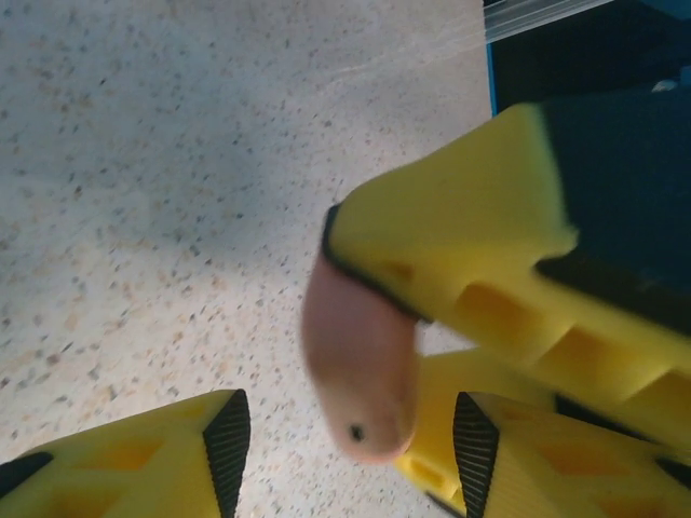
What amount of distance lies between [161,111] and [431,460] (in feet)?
0.480

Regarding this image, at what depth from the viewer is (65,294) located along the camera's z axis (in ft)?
0.402

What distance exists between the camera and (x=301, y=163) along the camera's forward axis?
0.721 ft

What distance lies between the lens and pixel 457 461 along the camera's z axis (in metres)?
0.095

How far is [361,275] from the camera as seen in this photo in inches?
2.72

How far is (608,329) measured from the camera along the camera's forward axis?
0.161ft

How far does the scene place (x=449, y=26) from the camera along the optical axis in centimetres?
45.0

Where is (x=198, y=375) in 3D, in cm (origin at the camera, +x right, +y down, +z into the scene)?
(-5.6, 4.4, 15.8)

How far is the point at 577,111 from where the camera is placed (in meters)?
0.062

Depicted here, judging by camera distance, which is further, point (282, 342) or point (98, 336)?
point (282, 342)

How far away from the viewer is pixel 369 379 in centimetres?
7.3

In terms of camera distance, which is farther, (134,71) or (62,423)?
(134,71)

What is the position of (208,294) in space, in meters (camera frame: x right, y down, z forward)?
(-0.054, 0.014, 0.165)

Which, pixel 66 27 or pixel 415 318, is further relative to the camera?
pixel 66 27

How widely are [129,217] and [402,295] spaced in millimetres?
112

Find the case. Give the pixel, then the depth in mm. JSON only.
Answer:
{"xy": [362, 368], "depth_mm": 72}

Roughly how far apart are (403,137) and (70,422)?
0.281 m
